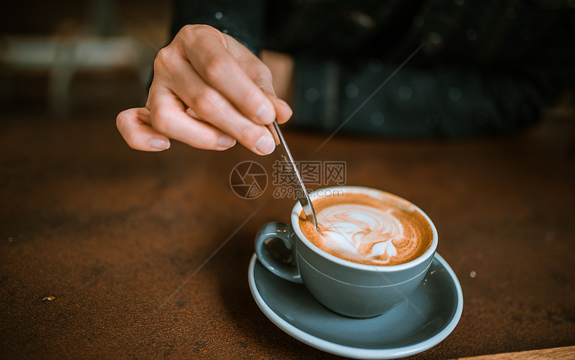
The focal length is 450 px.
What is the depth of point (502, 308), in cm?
32.1
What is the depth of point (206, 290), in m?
0.32
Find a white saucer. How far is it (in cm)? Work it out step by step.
Pixel: (368, 332)
Edges: (260, 308), (458, 320)
Span in the image = √((458 − 260)² + (320 − 308)²) = 198 px
Physical span ≈ 12.7 cm
Distance = focal length × physical span ÷ span in the image = 450 × 12.7 ÷ 198 = 28.9 cm
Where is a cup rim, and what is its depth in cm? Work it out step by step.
Pixel: (358, 264)
Edges: (291, 219), (436, 248)
Span in the image = √((436 − 291)² + (248 − 219)²) = 148 px
Physical span ≈ 9.1 cm
Distance = focal length × physical span ÷ span in the image = 450 × 9.1 ÷ 148 = 27.7 cm
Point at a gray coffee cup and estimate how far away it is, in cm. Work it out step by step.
Pixel: (339, 272)
Edges: (255, 245), (418, 285)
Span in the image = √((418 − 255)² + (285 − 245)²) = 168 px
Physical span ≈ 10.4 cm
Distance = focal length × physical span ÷ span in the image = 450 × 10.4 ÷ 168 = 27.9 cm
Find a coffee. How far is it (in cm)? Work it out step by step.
Pixel: (368, 228)
Edges: (299, 219), (432, 236)
Span in the image = √((432 − 299)² + (236 − 219)²) = 134 px
Physical span ≈ 9.5 cm
Distance = focal length × physical span ÷ span in the image = 450 × 9.5 ÷ 134 = 31.9 cm
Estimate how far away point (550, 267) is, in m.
0.37
